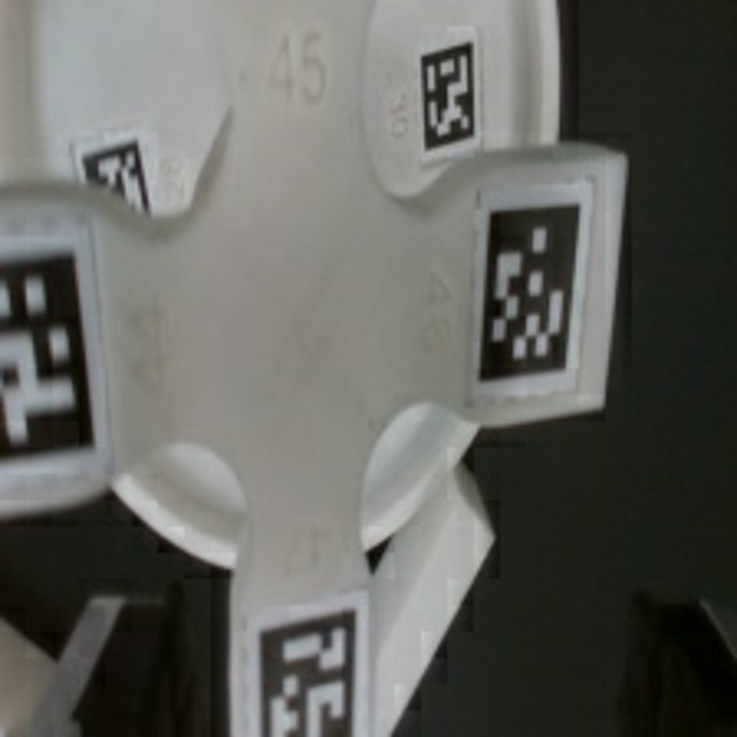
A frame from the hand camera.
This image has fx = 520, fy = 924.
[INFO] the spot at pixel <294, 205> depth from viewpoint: 4in
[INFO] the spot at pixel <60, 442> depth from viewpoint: 3in
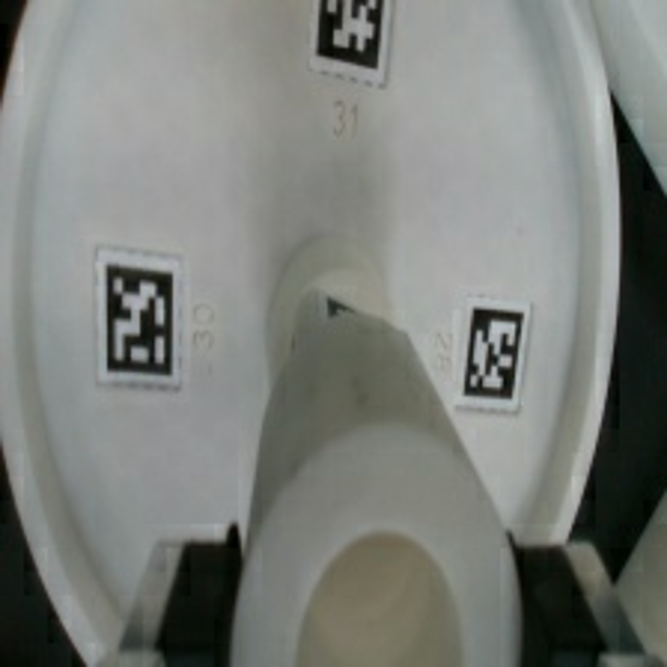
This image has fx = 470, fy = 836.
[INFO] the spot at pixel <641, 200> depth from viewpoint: 7in
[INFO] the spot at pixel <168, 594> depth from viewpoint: 3in
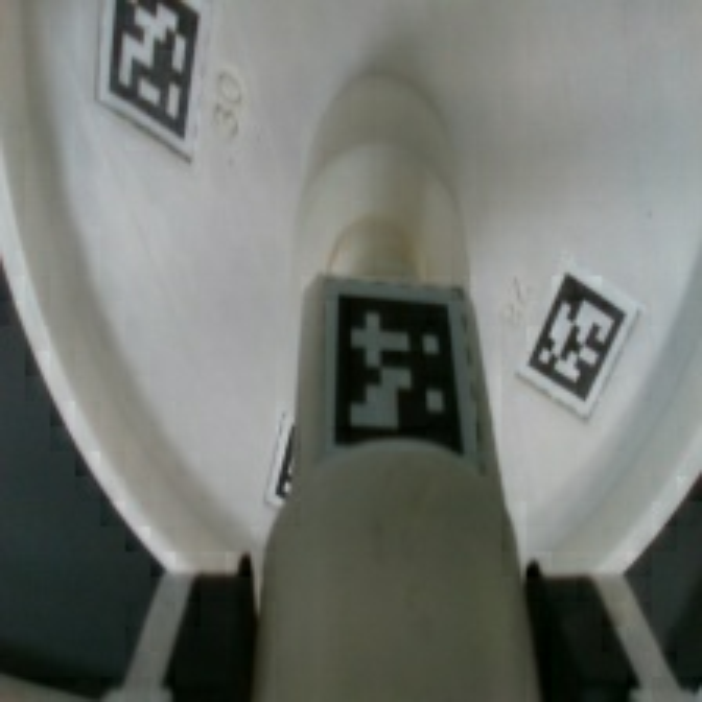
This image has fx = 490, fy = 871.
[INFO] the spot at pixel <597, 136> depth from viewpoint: 4in
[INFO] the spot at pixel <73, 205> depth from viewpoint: 5in
